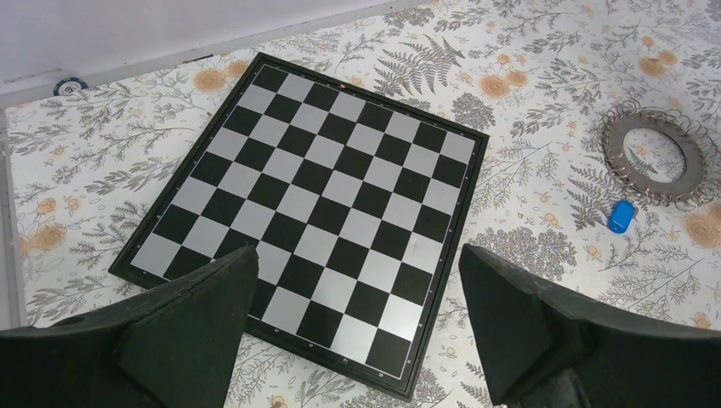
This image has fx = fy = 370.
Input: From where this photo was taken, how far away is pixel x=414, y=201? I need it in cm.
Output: 41 cm
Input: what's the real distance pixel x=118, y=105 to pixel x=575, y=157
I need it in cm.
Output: 59 cm
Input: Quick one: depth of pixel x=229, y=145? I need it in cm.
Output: 42 cm
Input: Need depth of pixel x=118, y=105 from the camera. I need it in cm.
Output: 45 cm
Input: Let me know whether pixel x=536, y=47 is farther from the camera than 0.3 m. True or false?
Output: true
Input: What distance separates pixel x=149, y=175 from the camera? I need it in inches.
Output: 16 in
